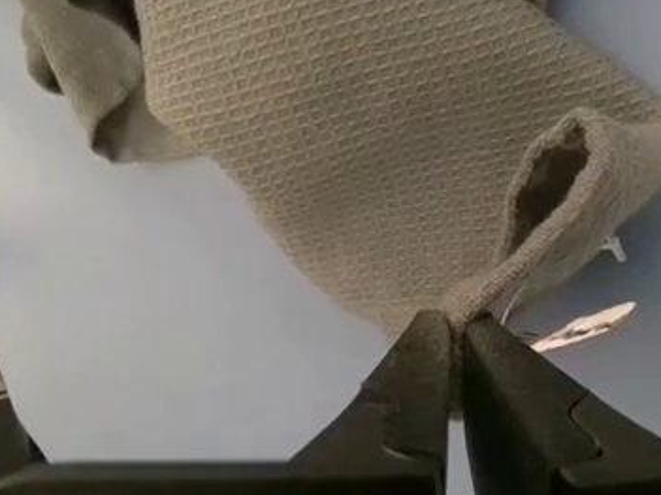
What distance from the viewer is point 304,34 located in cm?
15.3

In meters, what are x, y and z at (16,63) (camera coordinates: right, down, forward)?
(-0.221, -0.132, 0.456)

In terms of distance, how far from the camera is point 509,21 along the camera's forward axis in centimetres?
14.8

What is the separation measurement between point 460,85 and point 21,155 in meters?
0.413

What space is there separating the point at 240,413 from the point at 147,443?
11.1 cm

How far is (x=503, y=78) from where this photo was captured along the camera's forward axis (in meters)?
0.154

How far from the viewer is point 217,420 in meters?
0.337

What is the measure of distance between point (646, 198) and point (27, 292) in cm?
48.4

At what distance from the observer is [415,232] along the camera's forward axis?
0.177m

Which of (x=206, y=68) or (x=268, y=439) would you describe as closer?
(x=206, y=68)

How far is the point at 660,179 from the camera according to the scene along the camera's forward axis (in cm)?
14.8

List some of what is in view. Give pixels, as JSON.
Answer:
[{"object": "small white tag", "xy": [580, 326]}]

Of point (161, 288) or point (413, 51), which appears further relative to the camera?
point (161, 288)

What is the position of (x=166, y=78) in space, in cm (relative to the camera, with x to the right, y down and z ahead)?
(-4.2, -4.5, 16.5)

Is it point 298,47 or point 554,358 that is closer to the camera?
point 298,47

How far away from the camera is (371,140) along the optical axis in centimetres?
16.5

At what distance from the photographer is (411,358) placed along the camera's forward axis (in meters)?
0.084

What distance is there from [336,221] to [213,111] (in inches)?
1.80
